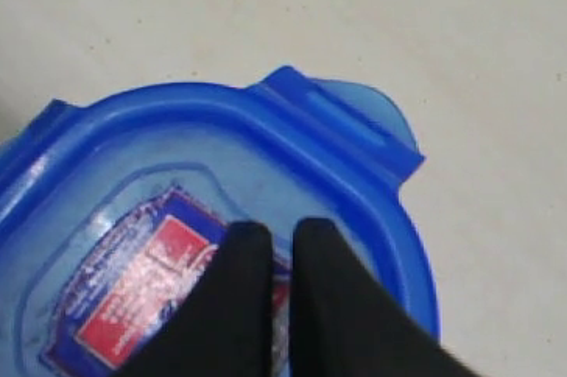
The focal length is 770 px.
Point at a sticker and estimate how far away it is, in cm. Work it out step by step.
Location: (139, 296)
Endpoints: (60, 374), (193, 201)
Apparent size = sqrt((193 - 60)^2 + (374 - 201)^2) = 218 px
True size ≈ 3.4 cm
Distance from the camera = focal length * true size / apparent size = 770 * 3.4 / 218 = 12.0 cm
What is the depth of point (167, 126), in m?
0.140
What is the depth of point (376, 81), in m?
0.335
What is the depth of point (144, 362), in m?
0.076
